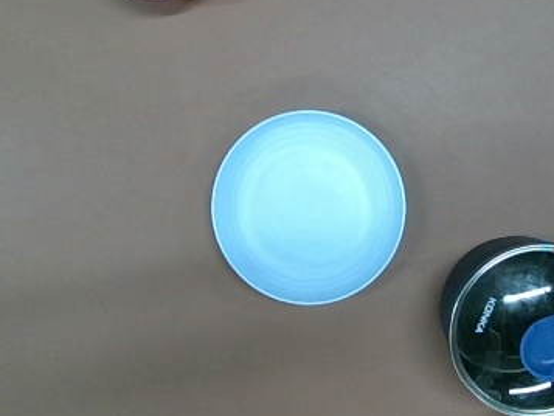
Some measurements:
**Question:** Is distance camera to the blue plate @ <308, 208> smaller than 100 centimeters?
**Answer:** yes

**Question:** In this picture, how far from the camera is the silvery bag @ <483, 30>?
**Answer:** There isn't a silvery bag in this view.

